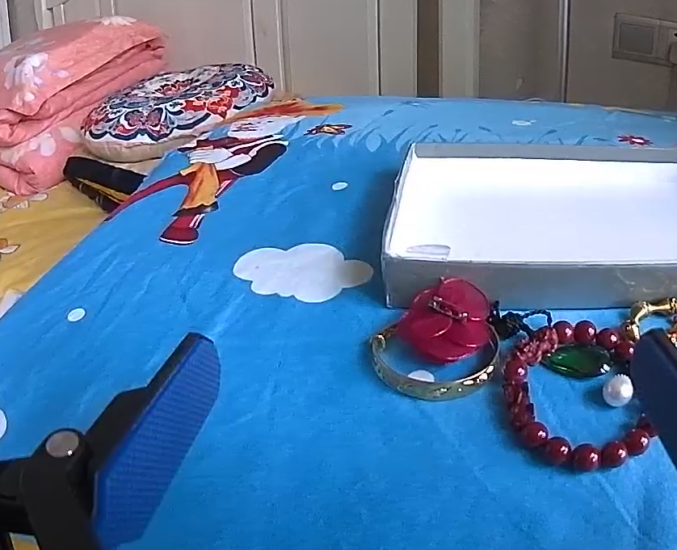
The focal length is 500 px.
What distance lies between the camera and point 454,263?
25.0 cm

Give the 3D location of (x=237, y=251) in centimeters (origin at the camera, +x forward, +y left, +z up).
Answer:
(34.1, 7.0, 1.5)

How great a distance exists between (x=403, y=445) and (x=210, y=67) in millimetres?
903

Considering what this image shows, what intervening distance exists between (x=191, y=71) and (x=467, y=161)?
766 millimetres

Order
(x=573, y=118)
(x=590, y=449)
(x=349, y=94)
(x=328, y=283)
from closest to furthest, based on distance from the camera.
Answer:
(x=590, y=449), (x=328, y=283), (x=573, y=118), (x=349, y=94)

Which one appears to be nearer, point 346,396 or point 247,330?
point 346,396

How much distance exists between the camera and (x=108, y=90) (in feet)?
3.48

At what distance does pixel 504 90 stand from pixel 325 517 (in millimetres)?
931

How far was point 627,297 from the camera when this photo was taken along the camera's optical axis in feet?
0.79

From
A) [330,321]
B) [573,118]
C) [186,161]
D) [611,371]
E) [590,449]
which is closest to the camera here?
[590,449]

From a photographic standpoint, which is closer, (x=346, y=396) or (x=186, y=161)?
(x=346, y=396)

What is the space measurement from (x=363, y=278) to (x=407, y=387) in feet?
0.32

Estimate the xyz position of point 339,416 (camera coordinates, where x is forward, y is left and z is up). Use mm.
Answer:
(217, 1, -63)

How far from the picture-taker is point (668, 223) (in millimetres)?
304

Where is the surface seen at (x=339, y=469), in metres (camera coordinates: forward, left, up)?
(0.194, 0.002, -0.080)

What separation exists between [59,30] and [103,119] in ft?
2.09

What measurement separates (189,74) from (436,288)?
0.87 meters

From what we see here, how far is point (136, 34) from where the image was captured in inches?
43.64

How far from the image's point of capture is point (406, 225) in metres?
0.33

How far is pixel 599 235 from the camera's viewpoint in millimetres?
304

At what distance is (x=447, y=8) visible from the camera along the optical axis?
32.03 inches

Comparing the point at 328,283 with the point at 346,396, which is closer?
the point at 346,396

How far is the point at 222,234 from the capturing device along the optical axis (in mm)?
362
